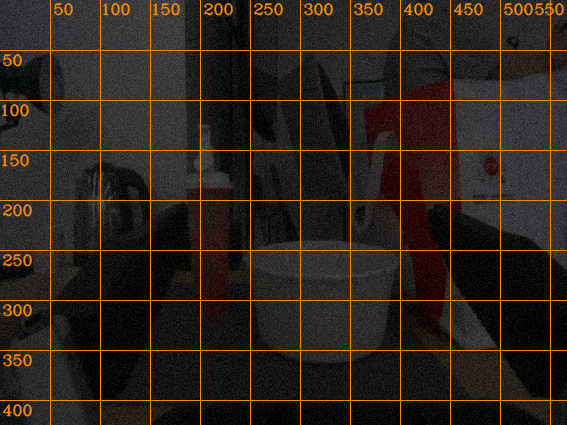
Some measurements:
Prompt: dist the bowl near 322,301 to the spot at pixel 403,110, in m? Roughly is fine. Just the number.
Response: 0.24

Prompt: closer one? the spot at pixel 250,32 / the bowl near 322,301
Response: bowl near 322,301

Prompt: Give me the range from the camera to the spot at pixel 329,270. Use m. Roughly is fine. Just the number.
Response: 0.52

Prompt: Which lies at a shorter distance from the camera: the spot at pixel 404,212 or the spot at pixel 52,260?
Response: spot at pixel 404,212

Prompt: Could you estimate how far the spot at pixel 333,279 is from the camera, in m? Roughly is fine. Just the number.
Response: 0.30

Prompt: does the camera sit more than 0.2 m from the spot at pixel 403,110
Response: yes

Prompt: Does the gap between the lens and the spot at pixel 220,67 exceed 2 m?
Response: no

